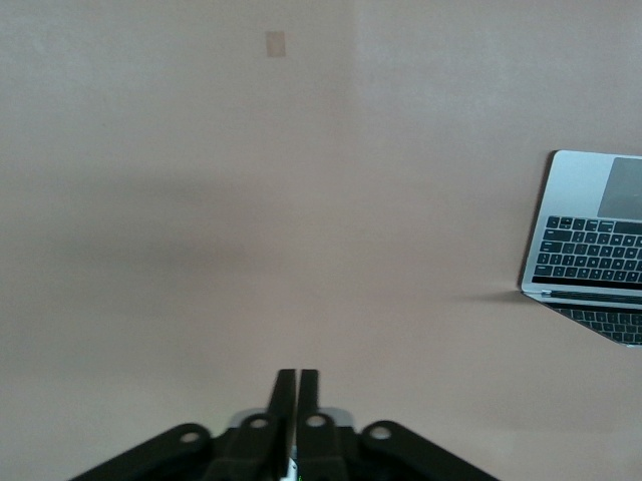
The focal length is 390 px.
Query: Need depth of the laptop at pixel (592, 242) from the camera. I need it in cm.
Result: 55.8 cm
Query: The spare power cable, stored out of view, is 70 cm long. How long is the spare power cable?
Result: 70 cm
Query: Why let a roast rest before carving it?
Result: Resting lets the juices redistribute so the meat stays moist when it's cut.
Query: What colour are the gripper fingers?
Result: Black
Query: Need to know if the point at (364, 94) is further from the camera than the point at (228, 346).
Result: no
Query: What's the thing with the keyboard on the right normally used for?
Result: It's a laptop, used for computing tasks like typing, browsing and running software.
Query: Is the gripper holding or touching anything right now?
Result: No, its fingers are closed and not holding anything.
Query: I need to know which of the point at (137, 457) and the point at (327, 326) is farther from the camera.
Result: the point at (327, 326)
